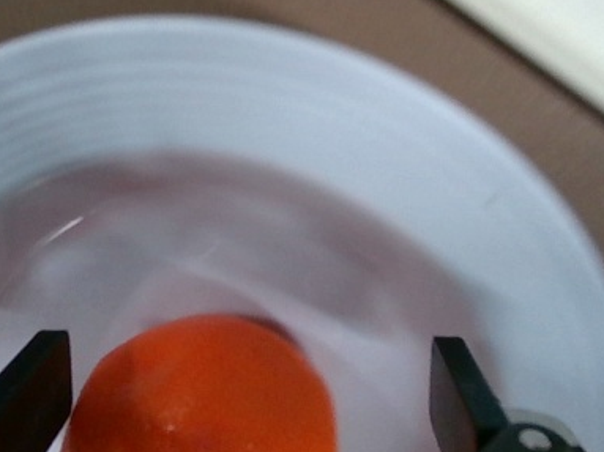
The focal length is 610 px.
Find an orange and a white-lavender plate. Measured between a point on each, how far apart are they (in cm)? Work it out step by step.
Orange: at (199, 414), depth ≈ 13.1 cm
White-lavender plate: at (254, 92), depth ≈ 13.9 cm
Gap across the image ≈ 7.1 cm
Depth gap = 13.9 - 13.1 = 0.8 cm
Straight-line distance = √(gap across the image² + depth gap²) = √(7.1² + 0.8²) = 7.1 cm
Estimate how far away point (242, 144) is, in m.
0.148
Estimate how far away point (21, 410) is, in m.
0.125
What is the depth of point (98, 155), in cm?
15.0
